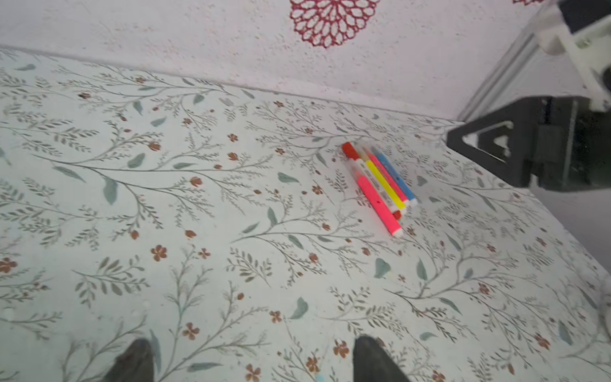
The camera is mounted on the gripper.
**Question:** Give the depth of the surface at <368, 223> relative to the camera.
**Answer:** 48.7 centimeters

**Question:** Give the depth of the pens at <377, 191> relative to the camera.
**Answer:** 52.1 centimeters

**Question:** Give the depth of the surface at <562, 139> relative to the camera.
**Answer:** 27.3 centimeters

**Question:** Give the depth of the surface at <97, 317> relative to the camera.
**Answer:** 27.1 centimeters

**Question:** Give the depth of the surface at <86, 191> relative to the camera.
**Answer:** 33.7 centimeters

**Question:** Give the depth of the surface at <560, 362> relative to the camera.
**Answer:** 46.4 centimeters

